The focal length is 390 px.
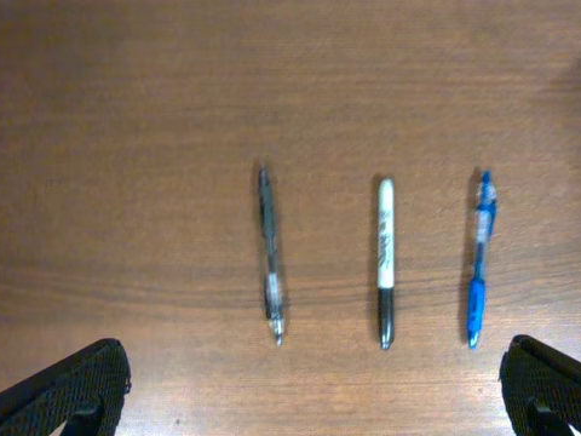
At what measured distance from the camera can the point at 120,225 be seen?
340 millimetres

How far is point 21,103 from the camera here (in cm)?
35.1

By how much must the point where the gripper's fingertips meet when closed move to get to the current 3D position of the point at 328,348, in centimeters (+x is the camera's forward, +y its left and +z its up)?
(22.8, -2.6, -7.3)

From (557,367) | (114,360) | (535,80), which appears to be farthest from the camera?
(535,80)

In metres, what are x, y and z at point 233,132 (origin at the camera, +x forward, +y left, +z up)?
(0.334, 0.048, 0.072)

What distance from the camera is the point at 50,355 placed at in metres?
0.34

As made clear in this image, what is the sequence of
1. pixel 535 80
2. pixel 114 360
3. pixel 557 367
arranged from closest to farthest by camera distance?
pixel 557 367, pixel 114 360, pixel 535 80

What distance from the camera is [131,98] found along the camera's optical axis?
34.3 centimetres

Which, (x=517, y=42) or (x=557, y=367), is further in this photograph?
(x=517, y=42)

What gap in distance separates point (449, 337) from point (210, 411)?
0.21 meters

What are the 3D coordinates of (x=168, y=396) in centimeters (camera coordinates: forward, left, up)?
(33.3, 10.1, -14.9)

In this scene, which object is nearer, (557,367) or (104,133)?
(557,367)

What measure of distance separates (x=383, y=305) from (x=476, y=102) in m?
0.19

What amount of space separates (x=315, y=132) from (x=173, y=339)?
0.21m

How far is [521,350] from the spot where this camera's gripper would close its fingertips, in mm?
47

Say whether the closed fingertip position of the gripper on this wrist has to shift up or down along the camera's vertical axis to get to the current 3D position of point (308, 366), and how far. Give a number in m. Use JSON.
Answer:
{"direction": "down", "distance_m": 0.089}

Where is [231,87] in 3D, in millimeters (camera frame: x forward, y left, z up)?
(335, 49, 110)

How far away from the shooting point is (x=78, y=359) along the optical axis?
83 millimetres

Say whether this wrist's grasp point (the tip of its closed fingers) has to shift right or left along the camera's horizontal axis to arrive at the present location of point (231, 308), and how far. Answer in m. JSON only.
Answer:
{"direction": "left", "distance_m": 0.054}

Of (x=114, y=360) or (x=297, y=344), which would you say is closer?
(x=114, y=360)

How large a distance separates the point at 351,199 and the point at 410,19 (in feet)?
0.52

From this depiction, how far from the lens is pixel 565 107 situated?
311 mm

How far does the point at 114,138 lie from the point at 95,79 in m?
0.05

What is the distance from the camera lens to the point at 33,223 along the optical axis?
13.66 inches

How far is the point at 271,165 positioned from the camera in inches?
13.03

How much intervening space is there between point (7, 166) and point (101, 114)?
92 millimetres

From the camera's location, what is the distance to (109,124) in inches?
13.53
